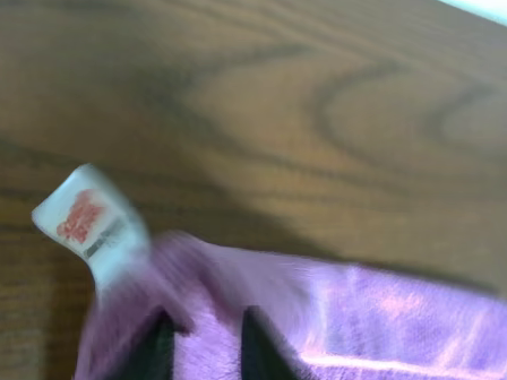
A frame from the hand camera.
Operator: If the camera wanted to lean toward the white tag at (86, 216), which way would it lean, left or right?
Robot: Left
Operator: Turned upside down by a half turn, would the image show the white tag at (86, 216) in its left half?
Robot: No
